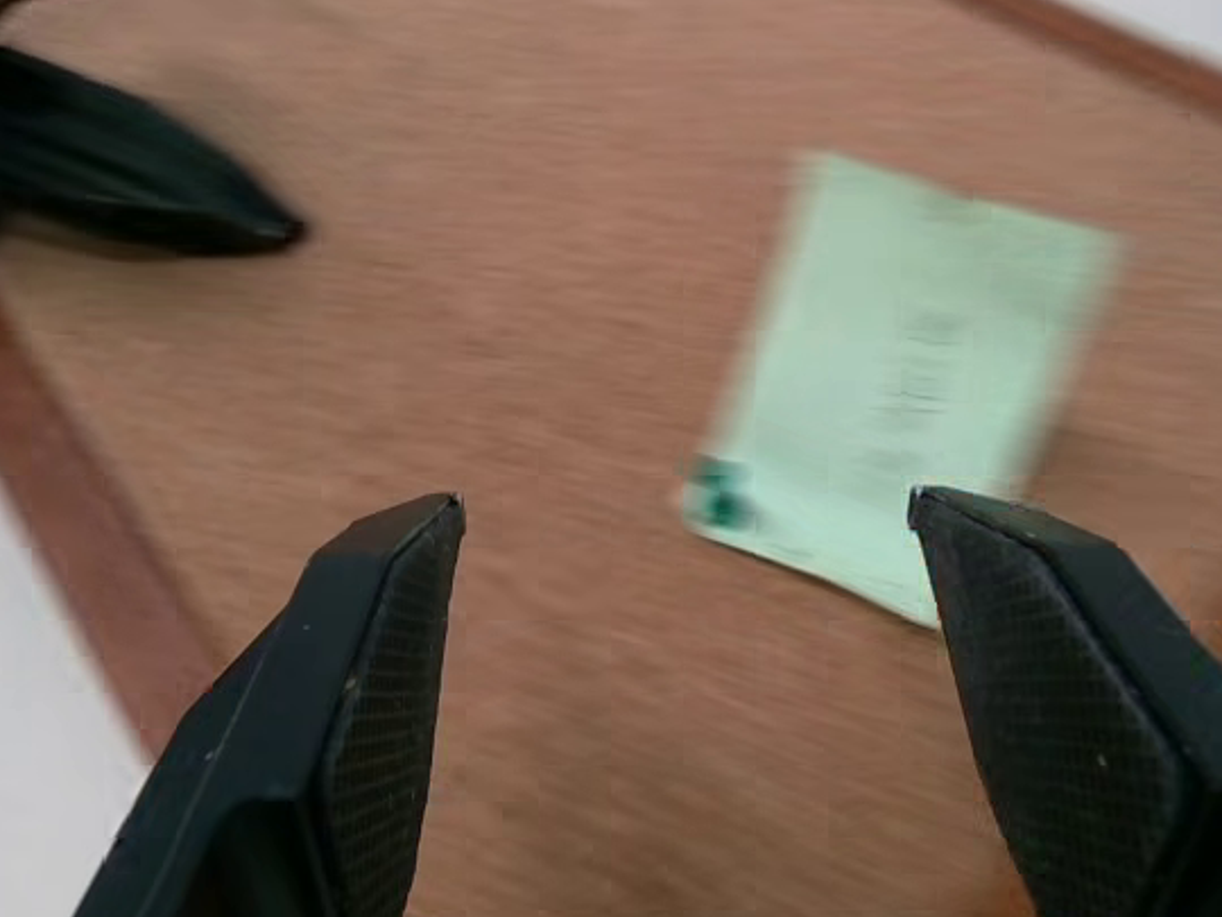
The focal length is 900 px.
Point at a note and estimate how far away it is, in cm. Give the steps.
Pixel: (919, 383)
Edge pixels: (818, 577), (971, 197)
Span in the image = √((971 − 818)² + (577 − 197)²) = 410 px
True span ≈ 7.1 cm
Distance from the camera = focal length × true span / span in the image = 900 × 7.1 / 410 = 15.6 cm
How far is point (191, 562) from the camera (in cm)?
16.7
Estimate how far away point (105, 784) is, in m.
0.147
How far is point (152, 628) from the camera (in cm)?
16.0
